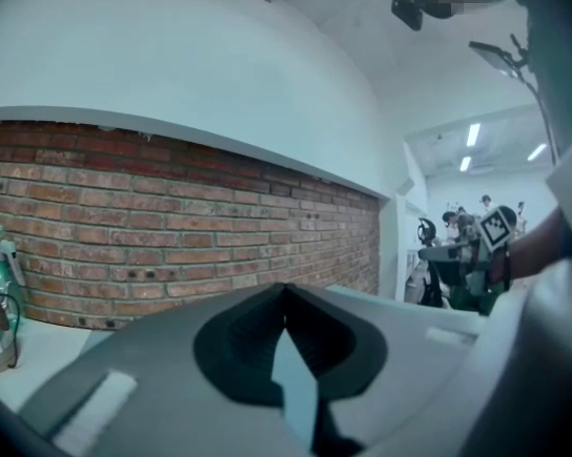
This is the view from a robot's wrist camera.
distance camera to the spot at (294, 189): 31.4 in
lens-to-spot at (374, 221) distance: 58.9 in
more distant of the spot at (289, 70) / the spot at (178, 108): The spot at (289, 70)
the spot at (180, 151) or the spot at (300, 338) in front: The spot at (300, 338)
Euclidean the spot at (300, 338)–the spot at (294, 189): 29.7 in
